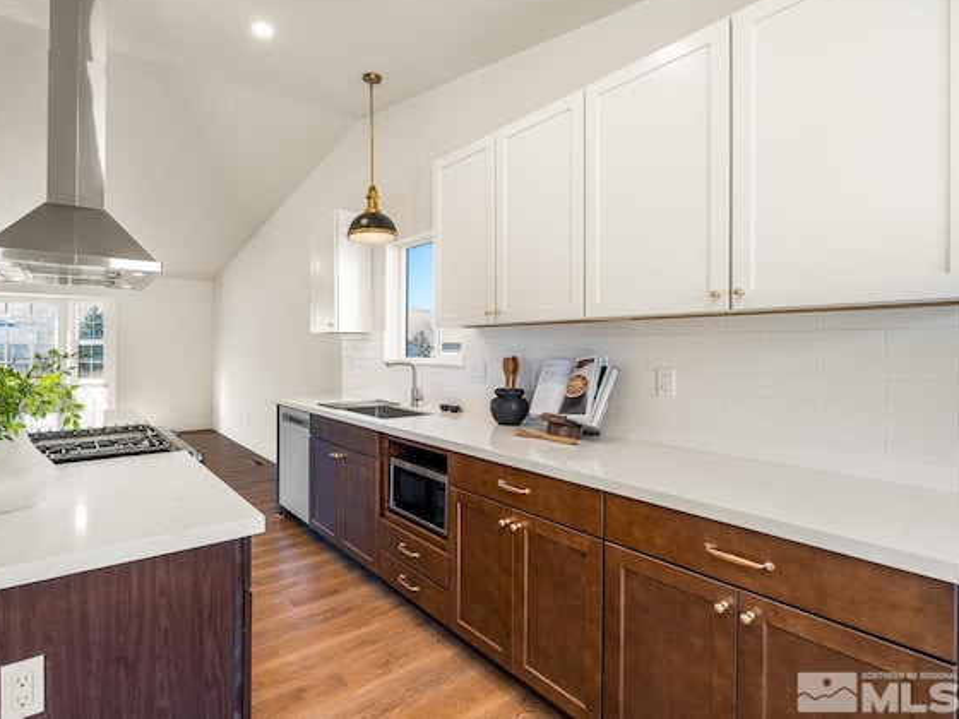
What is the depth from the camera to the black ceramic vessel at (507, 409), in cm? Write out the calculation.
Edges: (489, 406), (529, 406)
Real span parallel to the image plane ≈ 19.4 cm
Apparent span = 529 - 489 = 40 px
Focal length ≈ 510 px
Distance = focal length * real span / apparent span = 510 * 19.4 / 40 = 247.3 cm
